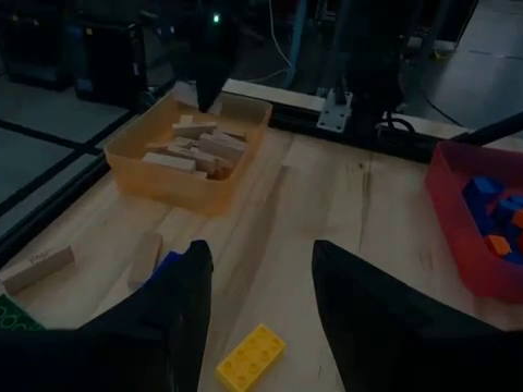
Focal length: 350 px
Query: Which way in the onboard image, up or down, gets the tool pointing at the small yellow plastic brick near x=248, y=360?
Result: down
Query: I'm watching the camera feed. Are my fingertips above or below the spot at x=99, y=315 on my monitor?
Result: above
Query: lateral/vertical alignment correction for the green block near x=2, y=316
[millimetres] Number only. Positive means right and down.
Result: [-232, +165]
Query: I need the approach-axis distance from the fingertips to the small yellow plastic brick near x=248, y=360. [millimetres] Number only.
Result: 154
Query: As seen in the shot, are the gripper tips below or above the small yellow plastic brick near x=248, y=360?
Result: above
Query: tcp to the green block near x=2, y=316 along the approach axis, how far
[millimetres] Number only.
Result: 179
